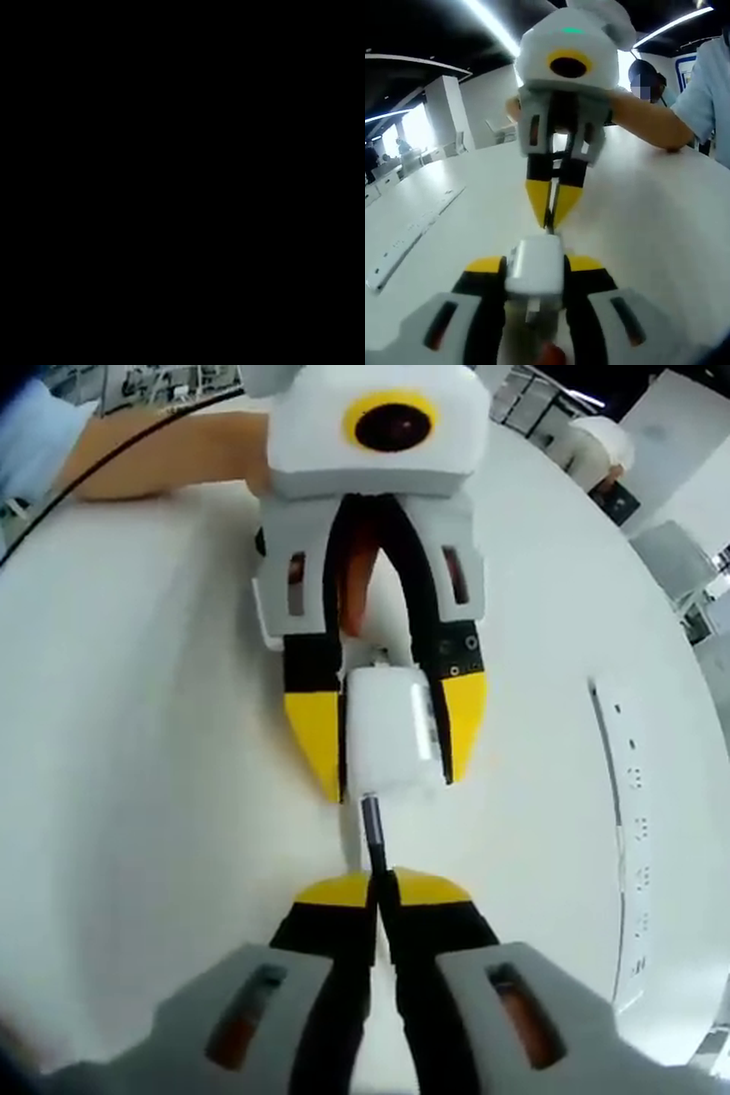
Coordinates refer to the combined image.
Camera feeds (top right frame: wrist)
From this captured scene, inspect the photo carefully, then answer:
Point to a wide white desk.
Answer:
(680, 220)

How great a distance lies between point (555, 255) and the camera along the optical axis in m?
0.10

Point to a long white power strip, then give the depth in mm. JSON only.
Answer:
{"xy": [410, 240], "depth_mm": 162}

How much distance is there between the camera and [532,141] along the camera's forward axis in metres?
0.13

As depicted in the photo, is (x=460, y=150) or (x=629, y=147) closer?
(x=629, y=147)

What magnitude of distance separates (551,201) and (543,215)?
0.07 metres

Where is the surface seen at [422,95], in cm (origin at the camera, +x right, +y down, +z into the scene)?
(-383.7, -278.0, 331.9)

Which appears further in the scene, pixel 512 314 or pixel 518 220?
pixel 518 220

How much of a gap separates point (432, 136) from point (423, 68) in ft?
6.63

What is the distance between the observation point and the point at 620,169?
26.2 centimetres

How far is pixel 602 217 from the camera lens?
0.539ft

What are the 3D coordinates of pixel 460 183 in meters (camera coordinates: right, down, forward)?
(-0.208, 0.003, 0.346)

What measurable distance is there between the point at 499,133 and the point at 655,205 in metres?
2.55

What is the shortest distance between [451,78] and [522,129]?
497.7 cm

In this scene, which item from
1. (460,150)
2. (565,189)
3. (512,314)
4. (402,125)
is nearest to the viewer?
(512,314)

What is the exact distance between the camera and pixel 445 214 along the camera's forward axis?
225mm

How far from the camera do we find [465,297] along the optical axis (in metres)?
0.05

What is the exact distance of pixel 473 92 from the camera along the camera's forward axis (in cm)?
401.8

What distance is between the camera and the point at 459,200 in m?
0.26
